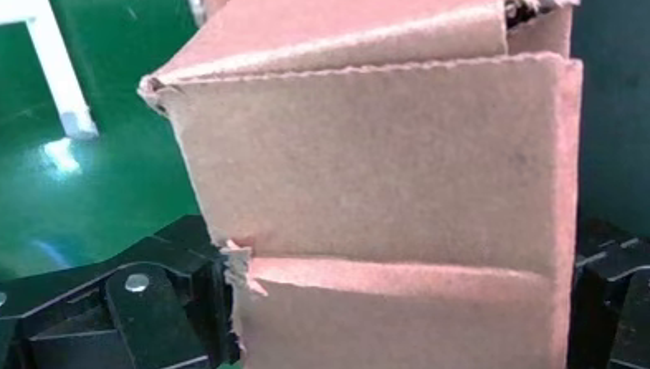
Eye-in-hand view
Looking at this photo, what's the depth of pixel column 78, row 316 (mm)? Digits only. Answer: 120
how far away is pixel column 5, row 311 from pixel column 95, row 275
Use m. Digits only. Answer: 0.015
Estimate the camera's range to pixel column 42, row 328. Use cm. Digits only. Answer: 11.5
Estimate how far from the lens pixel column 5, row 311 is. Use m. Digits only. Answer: 0.114
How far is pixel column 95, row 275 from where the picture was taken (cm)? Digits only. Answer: 12.4
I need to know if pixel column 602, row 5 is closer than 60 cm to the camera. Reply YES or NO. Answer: YES.
